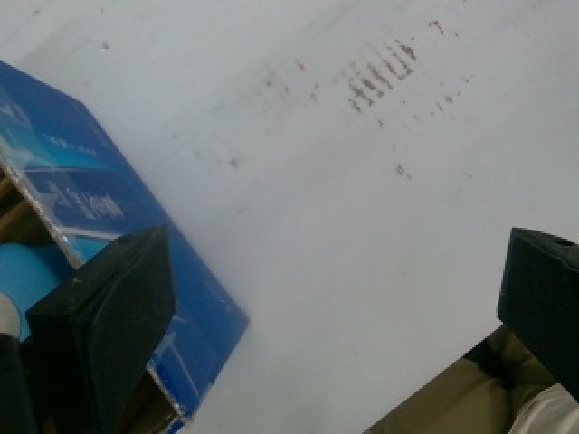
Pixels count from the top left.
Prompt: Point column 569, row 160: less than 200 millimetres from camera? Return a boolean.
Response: false

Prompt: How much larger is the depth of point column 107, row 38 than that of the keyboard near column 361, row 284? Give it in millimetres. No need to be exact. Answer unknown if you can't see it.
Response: unknown

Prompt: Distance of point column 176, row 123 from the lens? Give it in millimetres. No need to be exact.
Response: 348 millimetres, roughly.

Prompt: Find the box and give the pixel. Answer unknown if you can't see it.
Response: column 84, row 194

